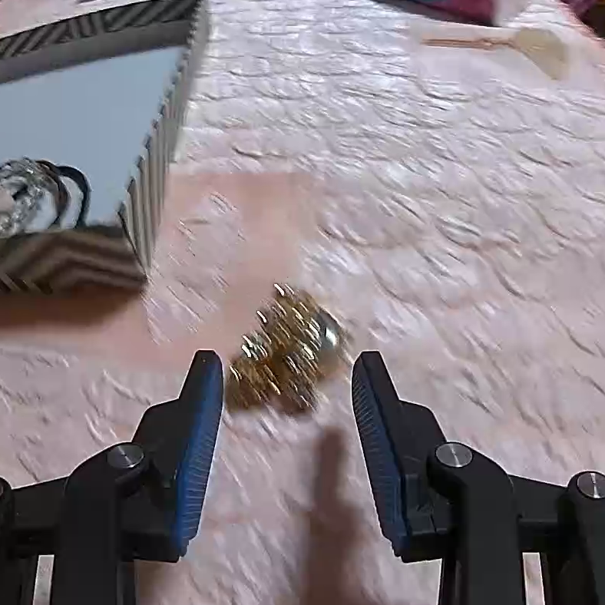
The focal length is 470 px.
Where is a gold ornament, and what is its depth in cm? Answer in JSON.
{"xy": [281, 360], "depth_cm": 14.2}
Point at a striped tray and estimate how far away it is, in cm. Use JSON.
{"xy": [110, 252], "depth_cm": 15.7}
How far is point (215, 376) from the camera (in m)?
0.113
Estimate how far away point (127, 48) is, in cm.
31.9
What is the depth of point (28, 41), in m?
0.311
